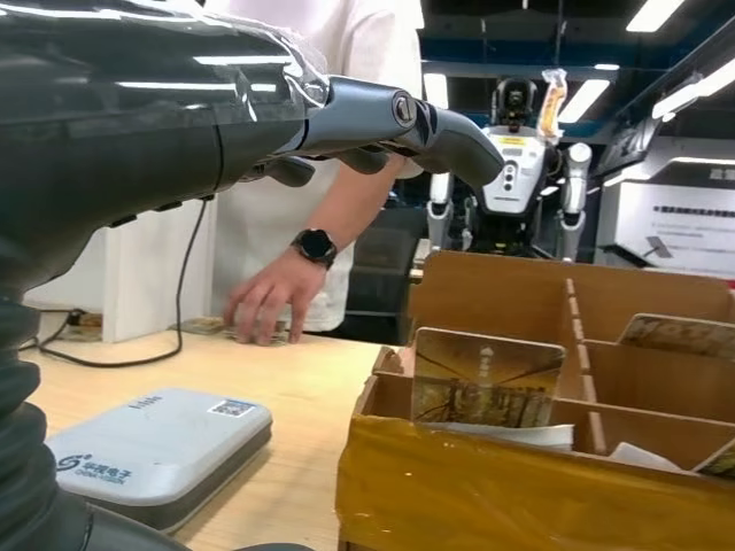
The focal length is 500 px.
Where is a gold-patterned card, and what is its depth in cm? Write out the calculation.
Pixel: (484, 375)
Opposite edges: (415, 374), (555, 383)
Span in pixels = √((555 - 415)² + (383 - 374)²) = 140 px
Real span ≈ 5.4 cm
Depth = focal length × real span / span in pixels = 500 × 5.4 / 140 = 19.3 cm
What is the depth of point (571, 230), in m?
2.11
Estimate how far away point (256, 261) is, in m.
0.83
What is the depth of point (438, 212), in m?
2.22
